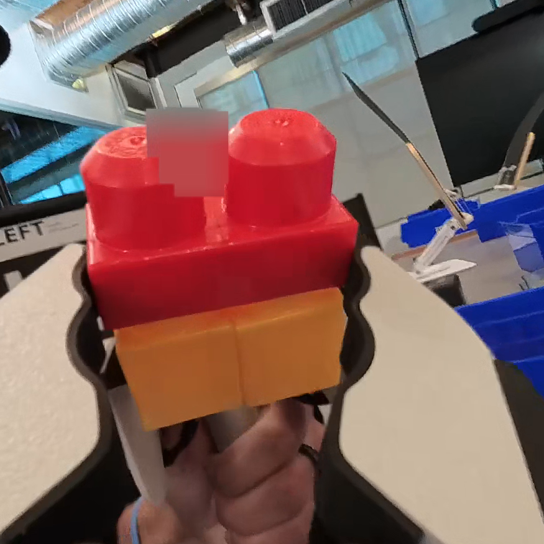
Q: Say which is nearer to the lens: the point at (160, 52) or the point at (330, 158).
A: point at (330, 158)
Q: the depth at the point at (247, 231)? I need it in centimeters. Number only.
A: 11.7
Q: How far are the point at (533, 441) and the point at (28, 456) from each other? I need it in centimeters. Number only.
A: 7.4
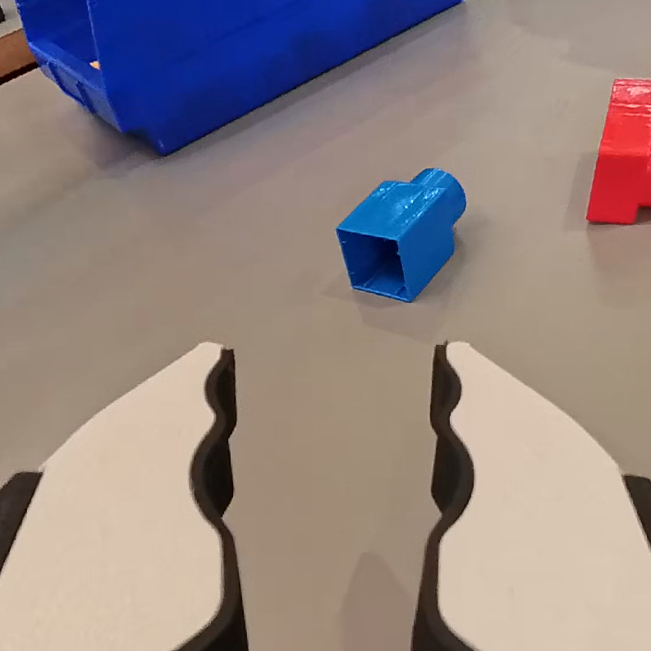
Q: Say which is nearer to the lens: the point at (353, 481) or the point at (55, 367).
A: point at (353, 481)
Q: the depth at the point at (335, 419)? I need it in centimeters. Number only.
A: 23.8
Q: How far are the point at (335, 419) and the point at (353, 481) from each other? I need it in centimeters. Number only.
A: 3.0
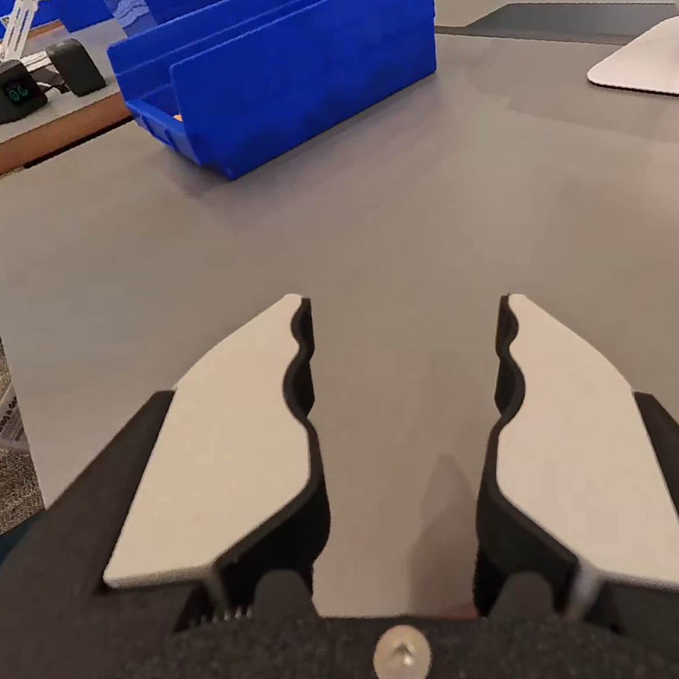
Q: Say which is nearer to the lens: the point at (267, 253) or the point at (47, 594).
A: point at (47, 594)
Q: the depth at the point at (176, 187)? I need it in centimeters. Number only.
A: 48.3
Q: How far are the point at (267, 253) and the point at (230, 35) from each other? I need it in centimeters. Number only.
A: 37.1
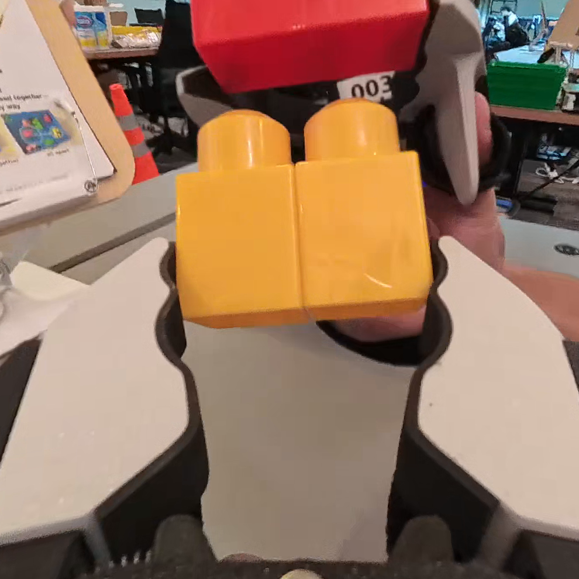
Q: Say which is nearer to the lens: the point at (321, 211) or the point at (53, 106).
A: point at (321, 211)
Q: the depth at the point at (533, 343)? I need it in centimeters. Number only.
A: 8.6
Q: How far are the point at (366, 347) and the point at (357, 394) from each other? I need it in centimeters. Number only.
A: 17.0
